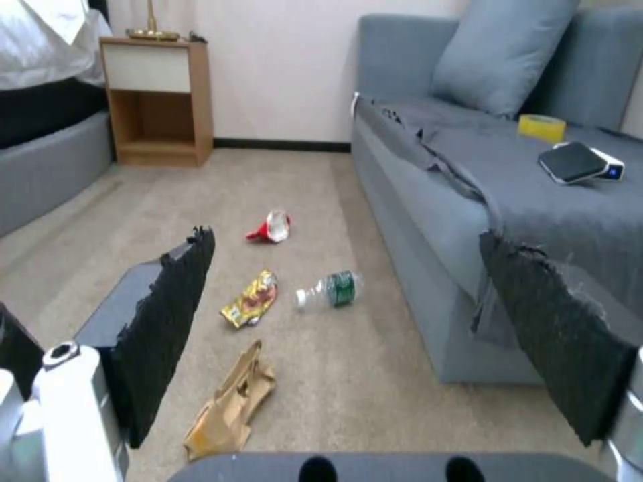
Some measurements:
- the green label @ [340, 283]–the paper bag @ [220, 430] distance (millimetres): 396
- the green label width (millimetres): 70
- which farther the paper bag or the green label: green label
